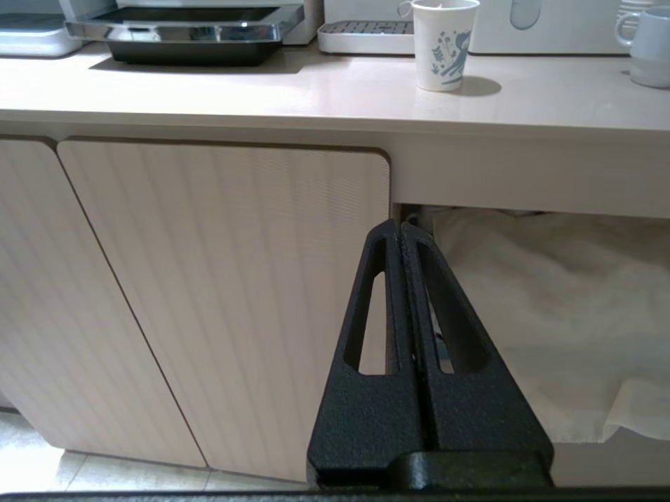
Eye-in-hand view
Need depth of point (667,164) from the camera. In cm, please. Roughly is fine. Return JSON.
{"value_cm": 46}
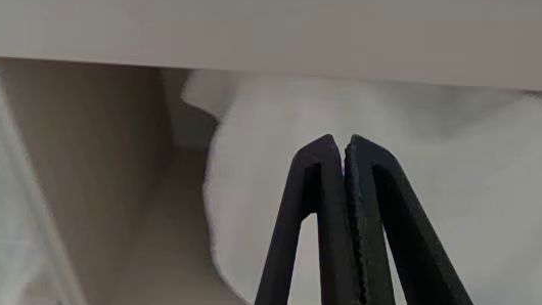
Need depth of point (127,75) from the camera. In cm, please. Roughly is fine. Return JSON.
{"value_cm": 83}
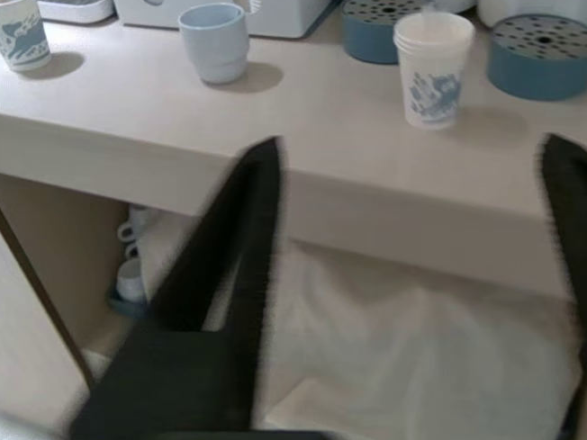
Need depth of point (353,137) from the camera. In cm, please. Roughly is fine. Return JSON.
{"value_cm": 60}
